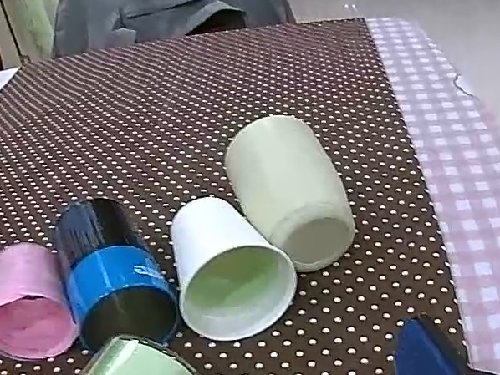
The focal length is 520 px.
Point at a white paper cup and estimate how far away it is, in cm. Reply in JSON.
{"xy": [238, 282], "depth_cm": 32.2}
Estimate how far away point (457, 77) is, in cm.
54.3
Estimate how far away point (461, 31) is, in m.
2.372
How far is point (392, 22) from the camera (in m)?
0.716
